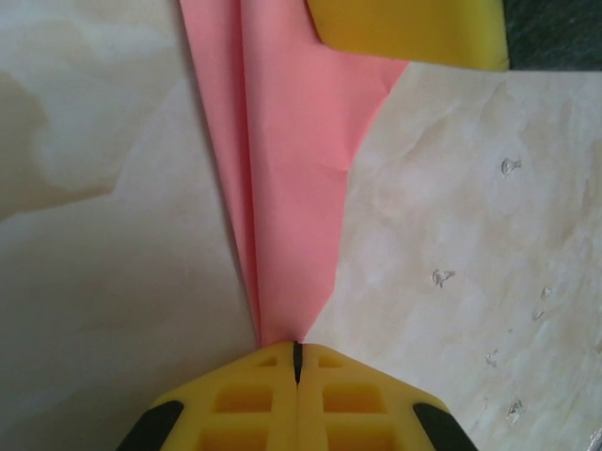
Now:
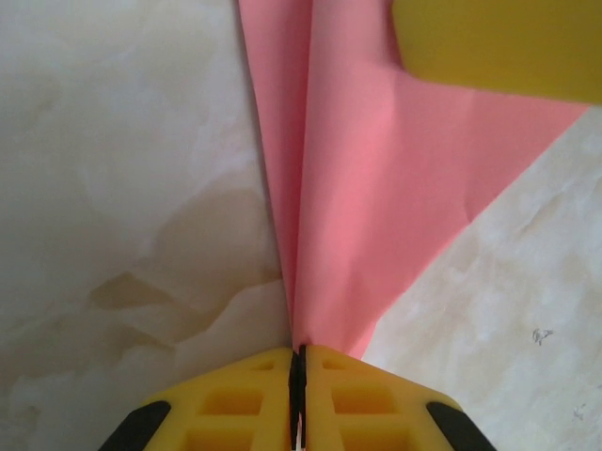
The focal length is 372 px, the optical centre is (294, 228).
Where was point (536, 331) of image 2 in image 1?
[436, 272]
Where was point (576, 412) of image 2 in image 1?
[488, 358]
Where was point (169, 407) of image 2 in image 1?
on the gripper
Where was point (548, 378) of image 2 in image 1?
[456, 324]
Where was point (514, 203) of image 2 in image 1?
[391, 124]
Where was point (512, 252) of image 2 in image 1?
[396, 181]
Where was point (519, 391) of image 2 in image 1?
[425, 340]
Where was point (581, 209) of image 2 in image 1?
[469, 137]
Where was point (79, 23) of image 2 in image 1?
out of view
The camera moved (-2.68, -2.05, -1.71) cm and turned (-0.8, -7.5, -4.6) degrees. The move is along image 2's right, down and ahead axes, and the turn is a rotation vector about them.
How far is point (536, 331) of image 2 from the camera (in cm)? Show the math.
Match in image 1: (436, 272)
Lens distortion: small
With the camera's turn undone = (436, 272) rotated by (0.8, 7.5, 4.6) degrees = (491, 283)
Disparity in y = 283 − 331 = -48 px
Pixels from centre = 283 − 228 = 55 px
Depth = (focal length × move down − pixels from centre × move ahead) / disparity = (372 × (-2.05) − 55 × (-1.71)) / (-48) = (-762.6 − (-94.05)) / (-48) = -668.55 / (-48) = 13.9 cm
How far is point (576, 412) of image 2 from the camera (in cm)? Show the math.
Match in image 1: (488, 358)
Lens distortion: small
With the camera's turn undone = (488, 358) rotated by (0.8, 7.5, 4.6) degrees = (541, 381)
Disparity in x = 541 − 576 = -35 px
Pixels from centre = 541 − 294 = 247 px
Depth = (focal length × move right − pixels from centre × move ahead) / disparity = (372 × (-2.68) − 247 × (-1.71)) / (-35) = (-996.96 − (-422.37)) / (-35) = -574.59 / (-35) = 16.4 cm
